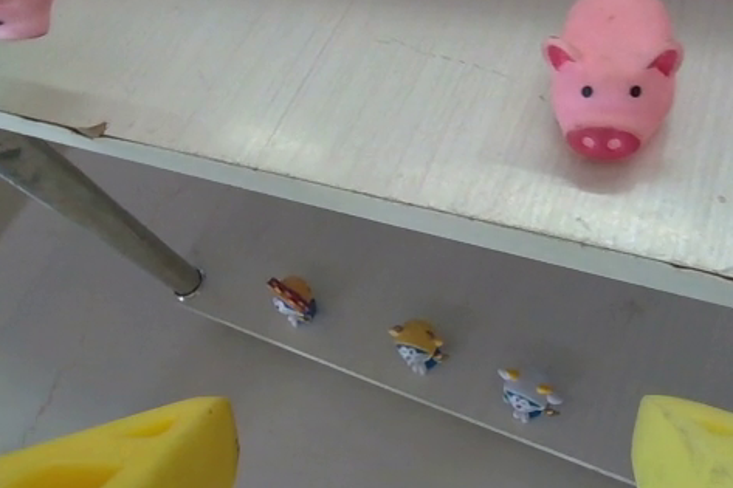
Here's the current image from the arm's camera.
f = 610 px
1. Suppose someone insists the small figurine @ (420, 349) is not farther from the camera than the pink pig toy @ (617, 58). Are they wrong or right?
wrong
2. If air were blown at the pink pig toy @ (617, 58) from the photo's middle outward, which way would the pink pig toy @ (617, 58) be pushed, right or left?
right
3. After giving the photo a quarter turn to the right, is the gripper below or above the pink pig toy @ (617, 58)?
above
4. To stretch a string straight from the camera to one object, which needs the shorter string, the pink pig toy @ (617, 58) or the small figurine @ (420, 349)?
the pink pig toy
